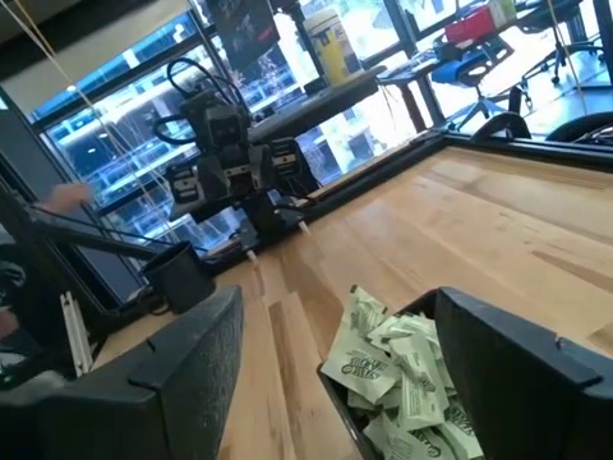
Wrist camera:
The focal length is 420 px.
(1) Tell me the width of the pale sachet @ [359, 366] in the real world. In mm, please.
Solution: 35mm
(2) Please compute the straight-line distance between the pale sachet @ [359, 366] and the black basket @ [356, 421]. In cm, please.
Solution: 3.7cm
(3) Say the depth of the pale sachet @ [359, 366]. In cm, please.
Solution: 28.9cm
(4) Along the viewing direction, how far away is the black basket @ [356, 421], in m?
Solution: 0.264m
